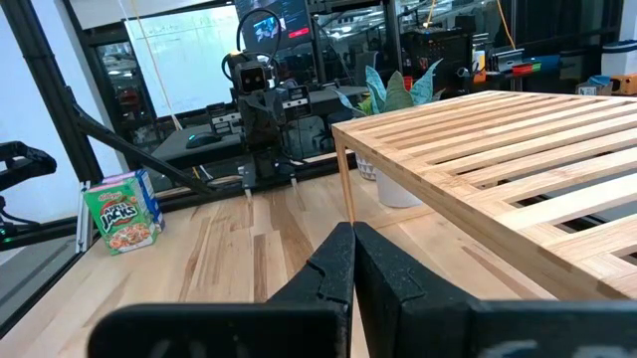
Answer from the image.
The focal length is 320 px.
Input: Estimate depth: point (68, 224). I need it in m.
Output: The depth is 0.711m.
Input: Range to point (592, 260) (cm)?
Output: Close to 11.5cm.
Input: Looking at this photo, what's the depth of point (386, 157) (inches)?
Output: 10.6in or so.
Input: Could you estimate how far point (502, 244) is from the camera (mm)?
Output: The depth is 148mm.
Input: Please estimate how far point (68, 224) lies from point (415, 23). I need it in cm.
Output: They're about 323.7cm apart.
